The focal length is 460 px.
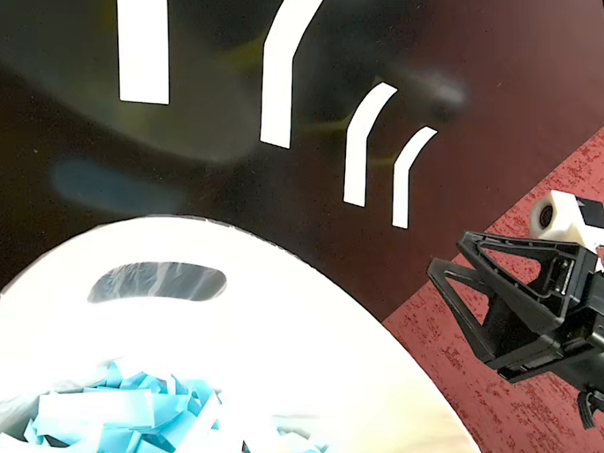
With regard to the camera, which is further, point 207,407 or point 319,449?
point 319,449

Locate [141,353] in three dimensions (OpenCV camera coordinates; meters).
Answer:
(-0.101, 0.074, 0.277)

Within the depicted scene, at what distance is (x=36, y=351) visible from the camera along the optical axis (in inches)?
8.10

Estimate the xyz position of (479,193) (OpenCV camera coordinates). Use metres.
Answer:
(0.173, -0.029, 0.467)

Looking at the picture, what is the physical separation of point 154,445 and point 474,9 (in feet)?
0.964

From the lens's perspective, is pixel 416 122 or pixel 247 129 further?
pixel 416 122

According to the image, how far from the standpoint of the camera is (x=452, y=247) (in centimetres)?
54.1

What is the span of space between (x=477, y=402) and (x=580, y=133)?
1.688ft

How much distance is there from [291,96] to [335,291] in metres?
0.115

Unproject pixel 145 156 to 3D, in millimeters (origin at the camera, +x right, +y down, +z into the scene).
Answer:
(-81, -33, 230)

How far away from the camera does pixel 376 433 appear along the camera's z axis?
0.974 ft

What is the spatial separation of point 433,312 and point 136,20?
2.708 ft

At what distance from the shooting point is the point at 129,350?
0.881 feet

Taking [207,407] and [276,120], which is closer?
[276,120]

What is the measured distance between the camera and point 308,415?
1.034ft

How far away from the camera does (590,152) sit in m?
0.777

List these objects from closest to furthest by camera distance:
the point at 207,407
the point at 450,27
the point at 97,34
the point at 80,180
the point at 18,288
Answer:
the point at 18,288 → the point at 97,34 → the point at 80,180 → the point at 207,407 → the point at 450,27

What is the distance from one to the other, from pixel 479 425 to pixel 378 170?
659 mm

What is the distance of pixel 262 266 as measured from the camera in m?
0.277

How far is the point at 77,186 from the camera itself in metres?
0.223

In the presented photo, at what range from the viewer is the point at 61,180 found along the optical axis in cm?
21.5

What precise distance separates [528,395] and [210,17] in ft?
2.625

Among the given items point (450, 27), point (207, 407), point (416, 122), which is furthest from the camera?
point (416, 122)
